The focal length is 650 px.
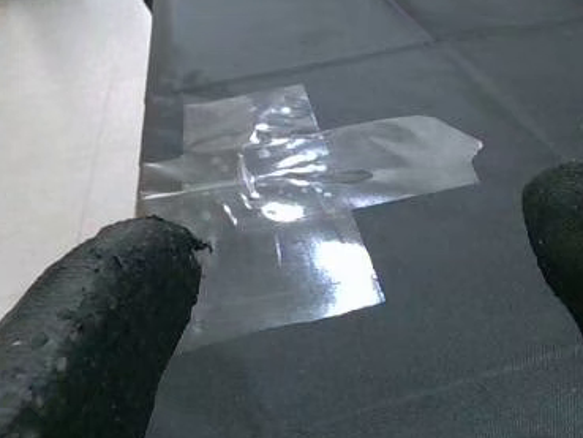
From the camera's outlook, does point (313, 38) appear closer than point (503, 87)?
No

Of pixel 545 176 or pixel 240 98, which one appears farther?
pixel 240 98

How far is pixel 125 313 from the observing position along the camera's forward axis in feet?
0.258

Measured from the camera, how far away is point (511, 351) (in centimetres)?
16.0

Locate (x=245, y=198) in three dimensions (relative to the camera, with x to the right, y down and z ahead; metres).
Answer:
(-0.016, -0.008, 0.233)

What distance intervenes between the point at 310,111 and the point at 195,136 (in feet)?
0.169

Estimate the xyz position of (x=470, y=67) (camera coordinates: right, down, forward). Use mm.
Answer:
(84, -71, 293)

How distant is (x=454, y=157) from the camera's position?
0.770 feet

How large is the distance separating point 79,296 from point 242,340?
0.107 m

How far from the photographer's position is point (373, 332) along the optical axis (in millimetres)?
174

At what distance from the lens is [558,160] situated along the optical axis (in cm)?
22.0

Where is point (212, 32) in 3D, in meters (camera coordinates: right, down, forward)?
(-0.047, -0.113, 0.387)

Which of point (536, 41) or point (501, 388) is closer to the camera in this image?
point (501, 388)

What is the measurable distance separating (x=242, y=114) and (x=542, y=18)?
171 millimetres

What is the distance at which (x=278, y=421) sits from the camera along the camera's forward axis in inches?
6.21

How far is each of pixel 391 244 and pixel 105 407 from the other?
13.9 centimetres

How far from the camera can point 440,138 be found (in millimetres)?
247

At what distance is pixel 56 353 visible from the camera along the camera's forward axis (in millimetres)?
67

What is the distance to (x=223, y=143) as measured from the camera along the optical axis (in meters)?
0.271

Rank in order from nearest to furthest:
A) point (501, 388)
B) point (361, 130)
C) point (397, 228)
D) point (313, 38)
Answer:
point (501, 388)
point (397, 228)
point (361, 130)
point (313, 38)

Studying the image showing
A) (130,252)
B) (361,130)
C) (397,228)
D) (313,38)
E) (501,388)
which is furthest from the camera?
(313,38)

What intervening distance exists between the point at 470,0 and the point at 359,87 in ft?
0.391

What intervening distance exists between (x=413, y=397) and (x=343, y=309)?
0.035 m
